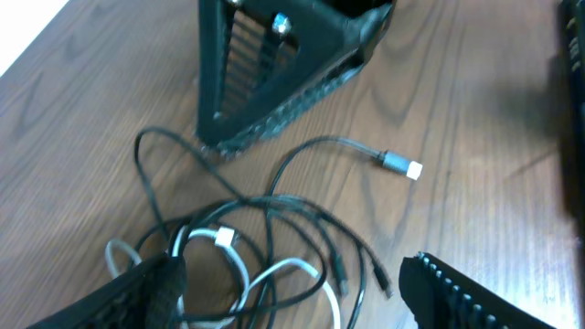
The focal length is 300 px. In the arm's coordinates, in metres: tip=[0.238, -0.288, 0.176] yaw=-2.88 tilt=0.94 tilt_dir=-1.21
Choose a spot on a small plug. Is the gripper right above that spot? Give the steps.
Small plug: at (393, 161)
Where the gripper would land: (318, 300)
Error right in the picture ~ 0.079 m
Error up in the picture ~ 0.129 m
Picture right, in the arm's axes = (cos(yaw), sin(yaw)) = (cos(-2.88), sin(-2.88)) = (-0.966, -0.259)
Picture up, in the arm's axes = (-sin(yaw), cos(yaw)) = (0.259, -0.966)
Move = error right * picture right + error up * picture up = 0.079 * (-0.966, -0.259) + 0.129 * (0.259, -0.966) = (-0.043, -0.145) m
Goal = tip + move = (0.238, -0.288) + (-0.043, -0.145) = (0.195, -0.433) m
Distance to move = sqrt((-0.043)**2 + (-0.145)**2) = 0.151 m
Lined up (within 0.02 m)? 0.151 >= 0.02, so no
